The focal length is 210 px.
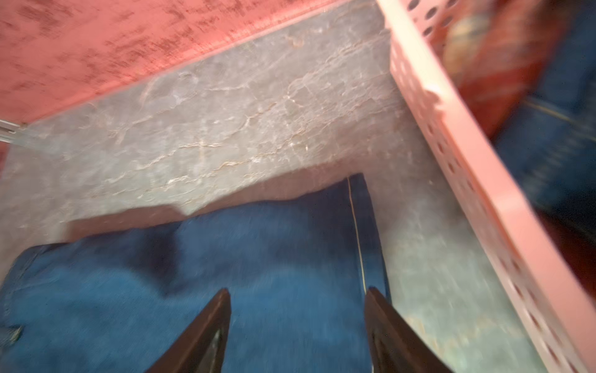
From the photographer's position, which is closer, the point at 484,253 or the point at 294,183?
the point at 484,253

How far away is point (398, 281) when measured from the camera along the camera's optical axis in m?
0.163

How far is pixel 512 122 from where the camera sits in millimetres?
99

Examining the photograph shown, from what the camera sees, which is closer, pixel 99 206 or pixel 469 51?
pixel 469 51

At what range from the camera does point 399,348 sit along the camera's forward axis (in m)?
0.062

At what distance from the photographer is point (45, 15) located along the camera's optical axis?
0.264 meters

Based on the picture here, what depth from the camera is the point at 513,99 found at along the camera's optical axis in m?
0.100

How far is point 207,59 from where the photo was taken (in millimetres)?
295

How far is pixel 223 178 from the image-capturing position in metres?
0.242

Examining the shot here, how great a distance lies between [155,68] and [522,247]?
0.443 metres

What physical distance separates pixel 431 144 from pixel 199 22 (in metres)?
0.311

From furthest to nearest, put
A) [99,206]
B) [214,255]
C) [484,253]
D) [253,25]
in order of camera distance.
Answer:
1. [99,206]
2. [253,25]
3. [214,255]
4. [484,253]

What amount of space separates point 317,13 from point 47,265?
0.394 meters

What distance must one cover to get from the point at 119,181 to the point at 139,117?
95mm

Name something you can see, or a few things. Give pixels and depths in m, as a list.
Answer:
- denim (226, 258): 0.184 m

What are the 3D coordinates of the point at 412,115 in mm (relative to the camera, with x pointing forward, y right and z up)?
(185, 104, 54)

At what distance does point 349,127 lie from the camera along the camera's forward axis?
202 millimetres

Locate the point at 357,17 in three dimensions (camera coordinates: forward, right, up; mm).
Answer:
(224, 68, 163)
